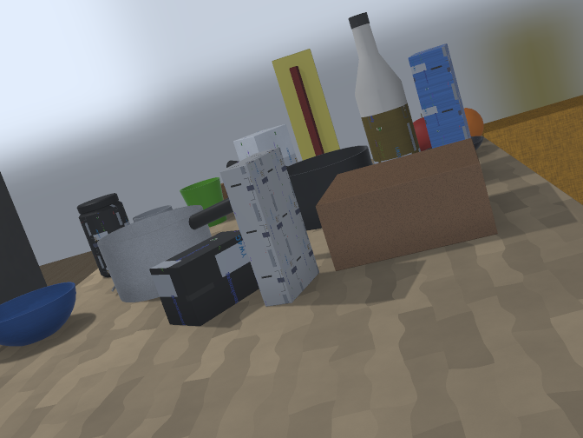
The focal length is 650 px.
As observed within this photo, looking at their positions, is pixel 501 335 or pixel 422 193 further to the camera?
pixel 422 193

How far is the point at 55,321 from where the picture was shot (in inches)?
36.20

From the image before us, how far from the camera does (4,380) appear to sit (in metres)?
0.808

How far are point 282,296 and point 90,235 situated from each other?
21.95 inches

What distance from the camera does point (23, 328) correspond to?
0.891 m

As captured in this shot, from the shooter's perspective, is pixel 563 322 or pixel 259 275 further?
pixel 259 275

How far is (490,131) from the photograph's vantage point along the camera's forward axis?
2607 millimetres

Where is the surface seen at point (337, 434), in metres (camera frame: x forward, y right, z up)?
(0.457, 0.032, -0.150)

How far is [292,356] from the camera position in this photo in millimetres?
607

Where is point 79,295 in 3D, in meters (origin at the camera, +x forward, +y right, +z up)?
(1.140, -0.370, -0.132)

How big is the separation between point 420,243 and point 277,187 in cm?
18.4

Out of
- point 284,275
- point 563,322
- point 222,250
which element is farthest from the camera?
point 222,250

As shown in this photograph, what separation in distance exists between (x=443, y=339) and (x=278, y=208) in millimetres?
284

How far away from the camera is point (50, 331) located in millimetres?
927

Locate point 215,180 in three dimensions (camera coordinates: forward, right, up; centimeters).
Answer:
(136.7, -15.9, 8.1)

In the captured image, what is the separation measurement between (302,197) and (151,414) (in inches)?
21.11

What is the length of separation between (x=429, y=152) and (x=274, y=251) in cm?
30.1

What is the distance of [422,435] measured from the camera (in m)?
0.424

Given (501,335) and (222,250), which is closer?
(501,335)

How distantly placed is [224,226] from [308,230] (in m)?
0.313

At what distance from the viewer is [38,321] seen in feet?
2.943

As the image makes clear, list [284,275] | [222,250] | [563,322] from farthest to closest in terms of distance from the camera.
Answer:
[222,250] → [284,275] → [563,322]

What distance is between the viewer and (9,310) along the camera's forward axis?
1.002 meters
